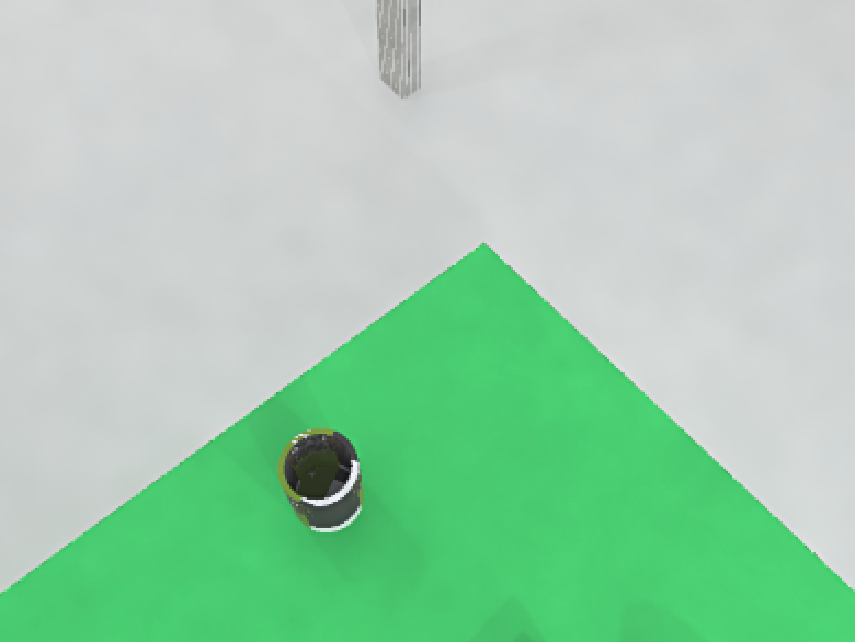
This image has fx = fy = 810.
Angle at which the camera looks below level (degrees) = 62°
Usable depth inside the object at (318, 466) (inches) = 2.2 in
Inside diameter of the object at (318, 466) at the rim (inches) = 1.5 in
